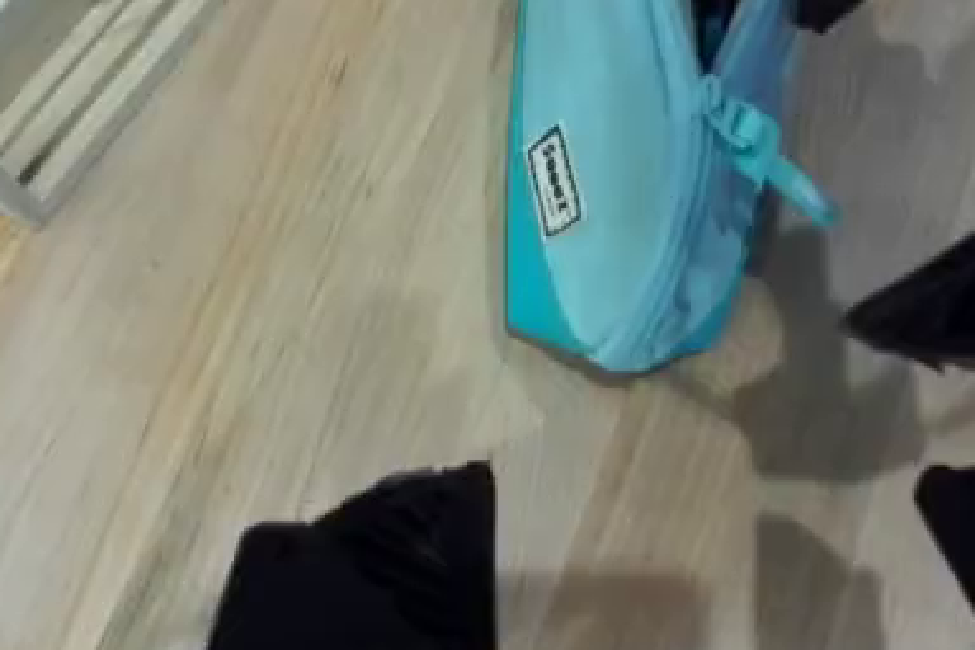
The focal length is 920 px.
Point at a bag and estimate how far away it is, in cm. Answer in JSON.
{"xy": [646, 163], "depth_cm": 26.1}
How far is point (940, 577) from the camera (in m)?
0.316
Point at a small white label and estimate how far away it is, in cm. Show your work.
Location: (549, 153)
Edges: (545, 135), (564, 229)
Size in the image = sqrt((564 - 545)**2 + (229 - 135)**2) = 96 px
Physical size ~ 3.2 cm
Depth = focal length * physical size / size in the image = 920 * 3.2 / 96 = 30.7 cm
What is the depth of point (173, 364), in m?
0.331
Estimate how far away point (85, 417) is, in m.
0.326
